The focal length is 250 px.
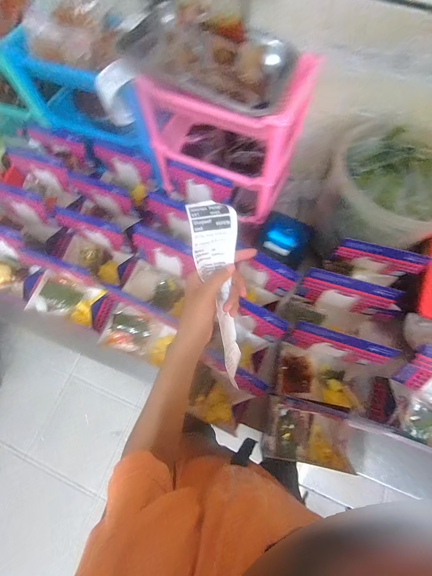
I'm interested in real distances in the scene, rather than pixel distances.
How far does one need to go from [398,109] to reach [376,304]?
395mm

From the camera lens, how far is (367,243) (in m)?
0.535

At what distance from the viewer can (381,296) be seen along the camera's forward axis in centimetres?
50.4

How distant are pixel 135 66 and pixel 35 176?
42.9 cm

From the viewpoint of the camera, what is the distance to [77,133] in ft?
2.111

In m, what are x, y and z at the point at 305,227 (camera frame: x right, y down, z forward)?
(0.218, -0.150, 0.617)

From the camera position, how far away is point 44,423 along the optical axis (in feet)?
4.331

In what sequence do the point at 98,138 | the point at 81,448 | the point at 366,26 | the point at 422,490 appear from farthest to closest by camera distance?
the point at 81,448 → the point at 98,138 → the point at 422,490 → the point at 366,26

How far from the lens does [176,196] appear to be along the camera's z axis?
0.703 m

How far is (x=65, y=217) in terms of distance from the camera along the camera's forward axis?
58.7 cm

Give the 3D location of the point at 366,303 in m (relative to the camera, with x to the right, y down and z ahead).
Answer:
(0.310, 0.031, 0.528)

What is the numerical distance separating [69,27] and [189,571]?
33.51 inches

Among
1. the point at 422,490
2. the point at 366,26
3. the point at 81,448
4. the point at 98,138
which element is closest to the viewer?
the point at 366,26

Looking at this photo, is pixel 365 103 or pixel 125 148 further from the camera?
pixel 125 148

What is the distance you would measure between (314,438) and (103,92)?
2.596 feet

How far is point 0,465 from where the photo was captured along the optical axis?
1.248m

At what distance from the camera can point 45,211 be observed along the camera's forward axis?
638 mm

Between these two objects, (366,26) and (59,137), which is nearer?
(366,26)

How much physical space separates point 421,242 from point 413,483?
0.501 meters

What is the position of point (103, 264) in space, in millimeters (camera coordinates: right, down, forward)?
(-299, -64, 666)

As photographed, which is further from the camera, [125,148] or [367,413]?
[125,148]

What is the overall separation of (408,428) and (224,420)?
1.194 feet

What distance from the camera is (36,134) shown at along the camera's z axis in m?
0.685
